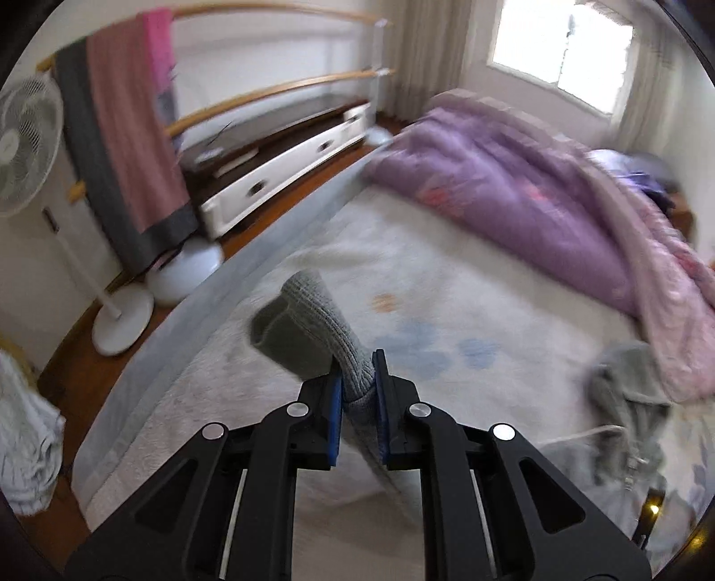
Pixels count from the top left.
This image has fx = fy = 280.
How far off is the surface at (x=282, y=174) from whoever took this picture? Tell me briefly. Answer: The distance between the lens and the surface at (x=282, y=174) is 133.1 cm.
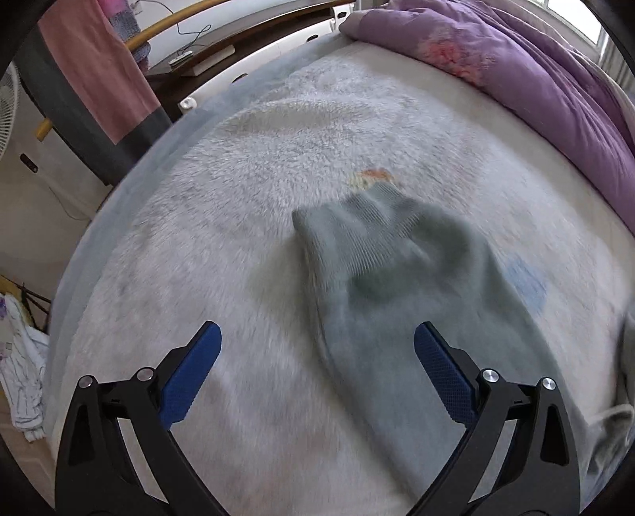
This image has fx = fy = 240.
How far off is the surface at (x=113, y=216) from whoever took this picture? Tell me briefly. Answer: The distance between the lens and the surface at (x=113, y=216) is 18.7 cm.
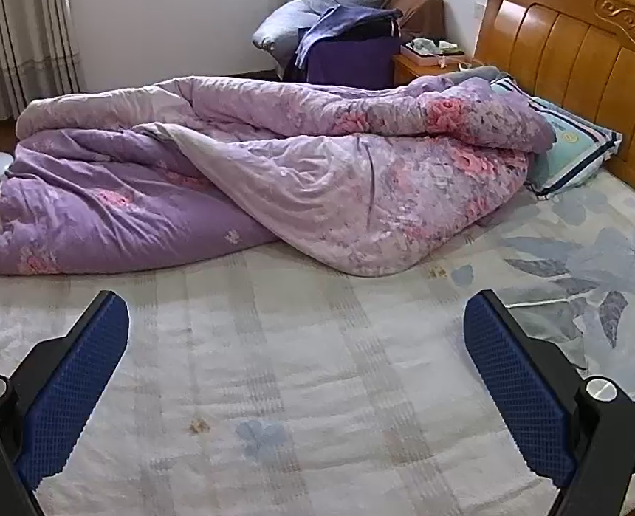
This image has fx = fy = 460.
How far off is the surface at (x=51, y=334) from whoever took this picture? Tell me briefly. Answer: The distance between the lens and the surface at (x=51, y=334) is 86.2 cm.
